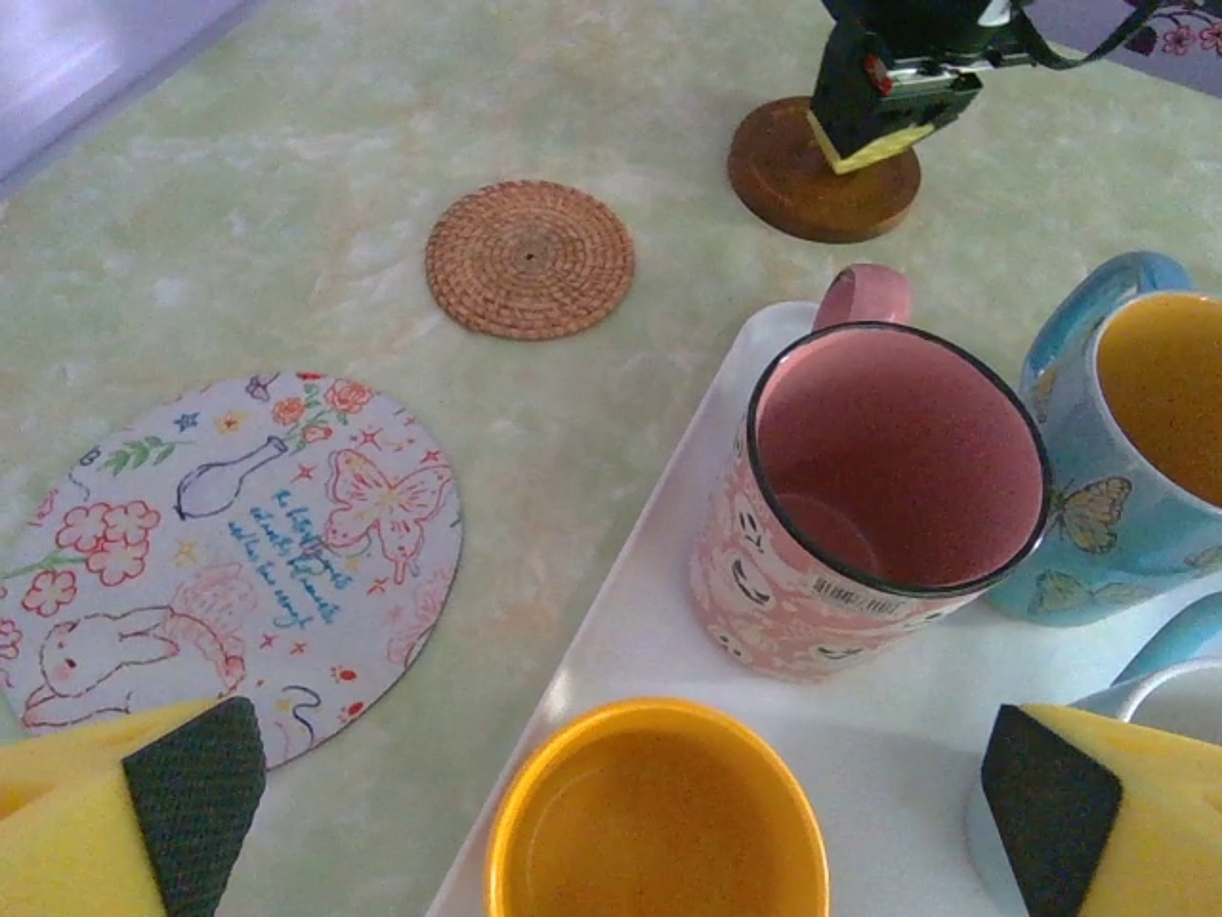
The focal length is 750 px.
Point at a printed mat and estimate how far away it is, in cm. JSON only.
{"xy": [230, 545], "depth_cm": 30.8}
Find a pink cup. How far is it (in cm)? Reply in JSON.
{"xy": [869, 503], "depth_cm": 29.8}
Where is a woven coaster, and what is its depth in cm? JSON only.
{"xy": [529, 256], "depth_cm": 38.8}
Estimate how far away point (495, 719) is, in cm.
28.3
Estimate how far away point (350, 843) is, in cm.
26.1
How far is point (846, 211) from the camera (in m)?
0.405
